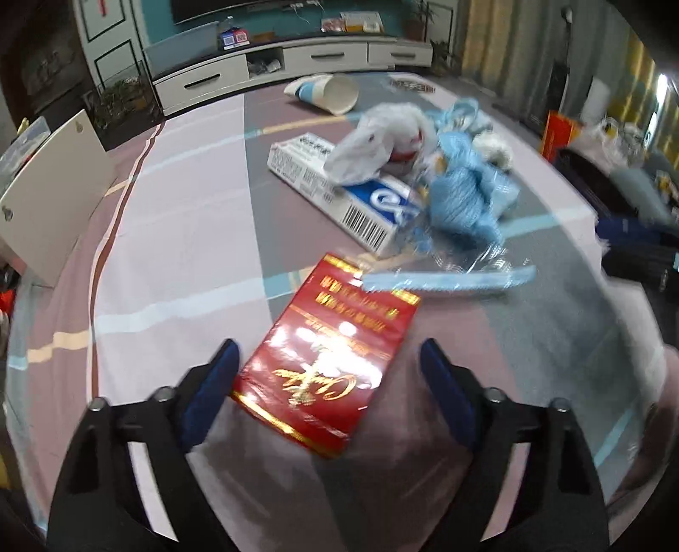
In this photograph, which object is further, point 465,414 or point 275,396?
point 275,396

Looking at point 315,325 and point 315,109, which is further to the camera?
point 315,109

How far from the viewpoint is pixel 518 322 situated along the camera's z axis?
0.135 meters

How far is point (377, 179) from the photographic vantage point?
173 millimetres

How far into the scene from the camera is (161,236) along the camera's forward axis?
18.5 cm

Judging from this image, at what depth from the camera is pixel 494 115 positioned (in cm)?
129.3

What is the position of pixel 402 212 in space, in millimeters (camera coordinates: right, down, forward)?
(47, -39, 159)

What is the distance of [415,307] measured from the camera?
12.3 cm

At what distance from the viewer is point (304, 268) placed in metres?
0.163

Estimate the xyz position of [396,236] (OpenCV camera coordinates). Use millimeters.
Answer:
(41, -22, 154)

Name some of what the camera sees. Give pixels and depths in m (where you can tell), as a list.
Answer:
- white box [46, 191]
- paper cup [331, 93]: 0.262 m
- white plastic bag [381, 136]: 0.152 m
- blue strip [450, 280]: 0.126 m
- blue-and-white box [340, 191]: 0.169 m

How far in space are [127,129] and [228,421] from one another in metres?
1.708

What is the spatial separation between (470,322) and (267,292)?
12.4 cm

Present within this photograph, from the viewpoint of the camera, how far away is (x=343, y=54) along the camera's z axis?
1.314 meters

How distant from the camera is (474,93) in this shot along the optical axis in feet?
5.062

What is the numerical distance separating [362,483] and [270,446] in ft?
0.162

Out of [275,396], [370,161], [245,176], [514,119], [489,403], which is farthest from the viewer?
[514,119]

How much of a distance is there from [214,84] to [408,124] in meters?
1.688
